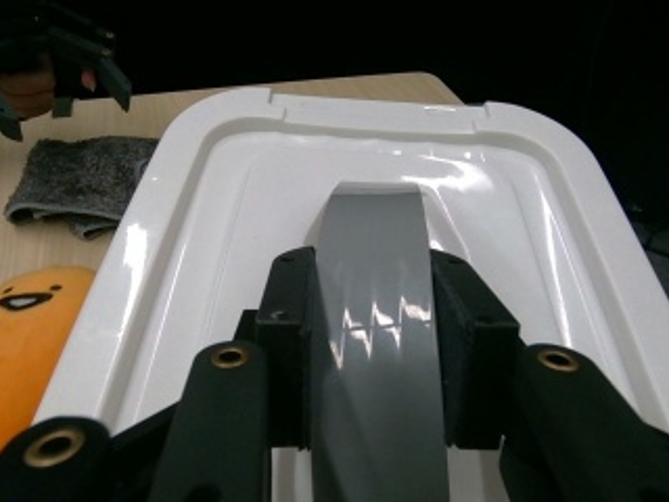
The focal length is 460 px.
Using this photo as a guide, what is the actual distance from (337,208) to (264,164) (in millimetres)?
72

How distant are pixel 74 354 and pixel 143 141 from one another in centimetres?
41.6

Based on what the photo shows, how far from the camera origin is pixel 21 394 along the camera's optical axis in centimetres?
20.4

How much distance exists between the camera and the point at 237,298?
127 mm

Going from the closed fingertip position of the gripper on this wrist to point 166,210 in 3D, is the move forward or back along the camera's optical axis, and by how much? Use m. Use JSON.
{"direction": "forward", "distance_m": 0.034}

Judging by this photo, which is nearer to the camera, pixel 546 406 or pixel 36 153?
pixel 546 406

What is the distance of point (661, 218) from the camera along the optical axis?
1.564 meters

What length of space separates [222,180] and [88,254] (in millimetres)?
282

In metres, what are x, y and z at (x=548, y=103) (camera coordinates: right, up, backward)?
(0.758, 0.522, -1.624)

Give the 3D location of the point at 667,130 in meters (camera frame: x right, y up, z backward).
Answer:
(1.017, 0.367, -1.405)

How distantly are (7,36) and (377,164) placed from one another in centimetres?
34.4

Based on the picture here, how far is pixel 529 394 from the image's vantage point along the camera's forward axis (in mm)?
63

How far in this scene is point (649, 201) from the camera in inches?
60.45

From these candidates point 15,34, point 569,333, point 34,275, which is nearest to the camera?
point 569,333

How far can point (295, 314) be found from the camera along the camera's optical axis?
73 millimetres

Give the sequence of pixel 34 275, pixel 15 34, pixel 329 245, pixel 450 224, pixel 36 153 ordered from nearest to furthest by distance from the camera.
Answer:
pixel 329 245, pixel 450 224, pixel 34 275, pixel 15 34, pixel 36 153

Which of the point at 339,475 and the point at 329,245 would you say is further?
the point at 329,245

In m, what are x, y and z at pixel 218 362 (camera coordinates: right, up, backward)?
(-0.017, -0.016, -0.065)

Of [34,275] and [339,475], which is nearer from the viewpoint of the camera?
[339,475]

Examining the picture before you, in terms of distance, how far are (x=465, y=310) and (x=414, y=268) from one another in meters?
0.018

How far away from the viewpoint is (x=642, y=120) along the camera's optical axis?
4.724 feet

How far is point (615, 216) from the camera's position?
0.166 meters

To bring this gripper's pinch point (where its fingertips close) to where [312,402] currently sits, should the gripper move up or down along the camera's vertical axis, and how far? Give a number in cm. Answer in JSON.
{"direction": "down", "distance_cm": 1.9}

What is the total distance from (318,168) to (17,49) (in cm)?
33.2

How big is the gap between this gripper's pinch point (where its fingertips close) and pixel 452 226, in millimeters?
65

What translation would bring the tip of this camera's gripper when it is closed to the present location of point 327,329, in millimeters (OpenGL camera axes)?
(-7, -8, 29)

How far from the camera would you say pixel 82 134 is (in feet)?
1.674
